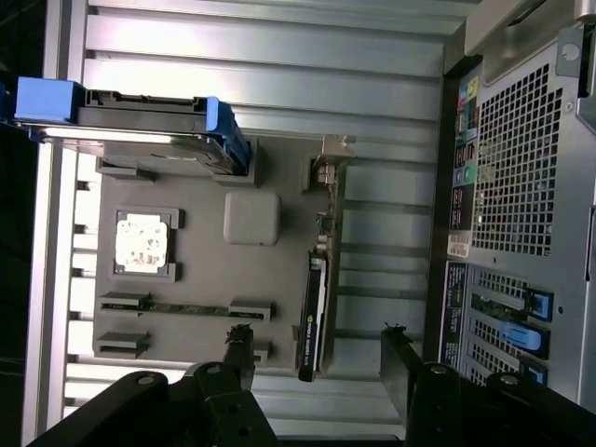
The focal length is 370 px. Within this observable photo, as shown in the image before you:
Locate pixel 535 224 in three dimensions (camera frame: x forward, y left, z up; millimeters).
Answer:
(211, -138, 2)

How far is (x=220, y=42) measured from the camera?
330mm

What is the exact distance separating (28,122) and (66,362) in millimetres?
248

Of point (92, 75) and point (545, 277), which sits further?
point (92, 75)

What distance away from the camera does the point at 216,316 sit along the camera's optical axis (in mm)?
301

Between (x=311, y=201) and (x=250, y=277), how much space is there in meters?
0.087

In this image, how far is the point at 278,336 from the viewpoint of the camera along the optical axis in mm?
330

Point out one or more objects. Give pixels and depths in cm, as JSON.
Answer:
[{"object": "grey holder", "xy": [200, 280], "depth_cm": 32.7}, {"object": "gpu", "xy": [317, 298], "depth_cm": 25.6}]

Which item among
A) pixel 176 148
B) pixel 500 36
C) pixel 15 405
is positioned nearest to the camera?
pixel 176 148

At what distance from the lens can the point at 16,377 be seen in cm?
115.5

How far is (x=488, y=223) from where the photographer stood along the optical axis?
258 millimetres

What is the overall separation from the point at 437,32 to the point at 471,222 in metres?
0.182

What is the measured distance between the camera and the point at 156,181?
32.4cm

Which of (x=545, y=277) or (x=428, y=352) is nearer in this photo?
(x=545, y=277)

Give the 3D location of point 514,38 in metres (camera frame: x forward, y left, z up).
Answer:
(0.270, -0.162, 0.141)

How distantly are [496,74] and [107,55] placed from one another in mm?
328

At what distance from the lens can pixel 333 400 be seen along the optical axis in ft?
1.114

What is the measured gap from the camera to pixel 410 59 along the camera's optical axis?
1.092 ft
